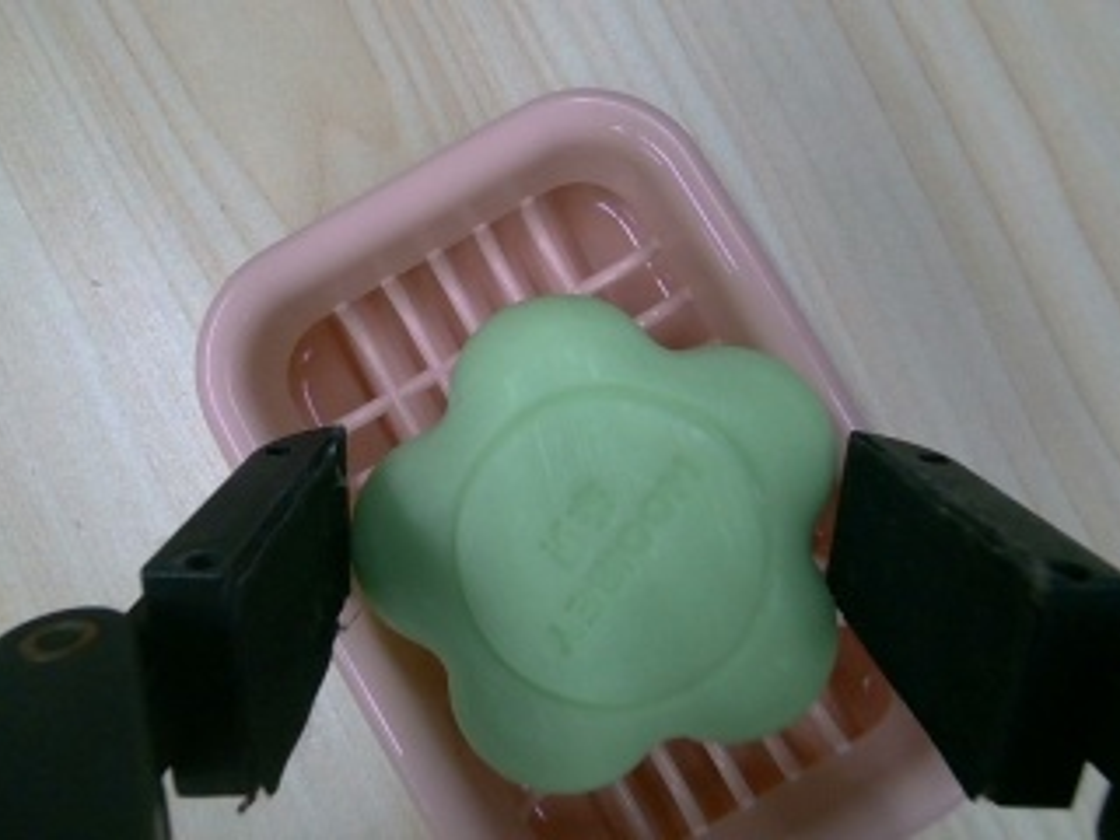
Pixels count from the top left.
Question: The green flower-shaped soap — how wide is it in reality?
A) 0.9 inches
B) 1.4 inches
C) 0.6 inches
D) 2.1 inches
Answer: D)

